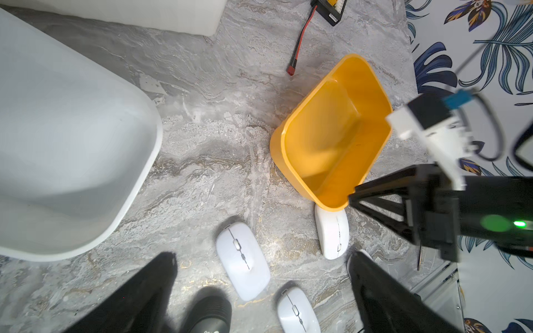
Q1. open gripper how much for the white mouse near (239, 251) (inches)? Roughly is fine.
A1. 2

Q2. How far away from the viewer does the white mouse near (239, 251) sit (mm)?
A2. 265

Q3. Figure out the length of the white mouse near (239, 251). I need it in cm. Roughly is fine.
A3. 11

